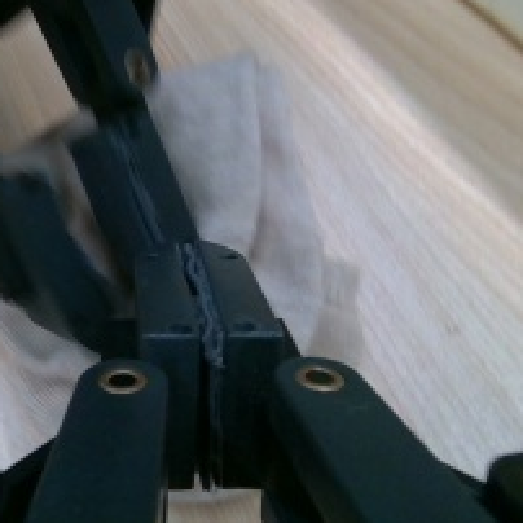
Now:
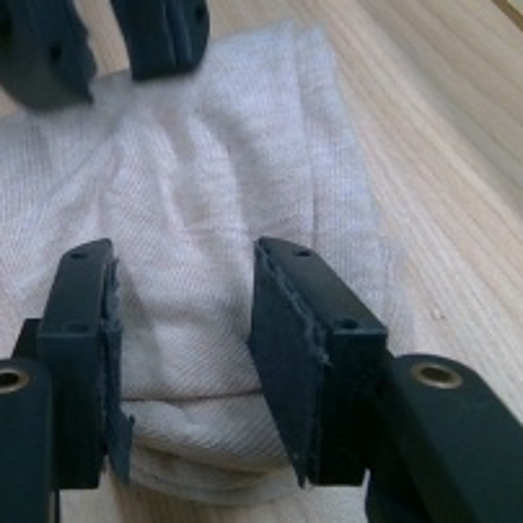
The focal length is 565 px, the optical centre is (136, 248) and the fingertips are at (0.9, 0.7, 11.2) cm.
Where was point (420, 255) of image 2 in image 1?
[429, 270]
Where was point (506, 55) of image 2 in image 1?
[486, 61]
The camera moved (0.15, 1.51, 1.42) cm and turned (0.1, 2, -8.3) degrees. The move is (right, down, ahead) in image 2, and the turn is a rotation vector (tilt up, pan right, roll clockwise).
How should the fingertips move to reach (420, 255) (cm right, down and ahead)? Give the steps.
Match in image 1: (429, 270)
Lens distortion: small
With the camera's turn undone = (429, 270) rotated by (-0.1, -2, 8.3) degrees = (398, 311)
Disparity in y = 311 - 255 = 56 px
Pixels from centre = 311 - 248 = 63 px
Depth = (focal length * move down - pixels from centre * move ahead) / disparity = (565 * 1.51 - 63 * 1.42) / 56 = (853.15 - 89.46) / 56 = 763.69 / 56 = 13.6 cm
Right of the camera = (x - centre x) * depth / focal length = (420 - 136) * 13.6 / 565 = 6.8 cm
Down from the camera = (y - centre y) * depth / focal length = (255 - 248) * 13.6 / 565 = 0.2 cm
From the fingertips = (right, down, depth) - fingertips = (6.8, 0.2, 13.6) - (0.9, 0.7, 11.2) = (5.9, -0.5, 2.4) cm
If I closed now, would that point be between the fingertips? no
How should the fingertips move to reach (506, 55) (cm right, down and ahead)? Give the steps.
Match in image 1: (486, 61)
Lens distortion: small
With the camera's turn undone = (486, 61) rotated by (-0.1, -2, 8.3) degrees = (482, 116)
Disparity in y = 116 - 55 = 61 px
Pixels from centre = 116 - 248 = -132 px
Depth = (focal length * move down - pixels from centre * move ahead) / disparity = (565 * 1.51 - (-132) * 1.42) / 61 = (853.15 - (-187.44)) / 61 = 1040.59 / 61 = 17.1 cm
Right of the camera: about 11.4 cm
Down from the camera: about -5.9 cm
From the fingertips = (right, down, depth) - fingertips = (11.4, -5.9, 17.1) - (0.9, 0.7, 11.2) = (10.5, -6.6, 5.9) cm
If I closed now, would that point be between the fingertips? no
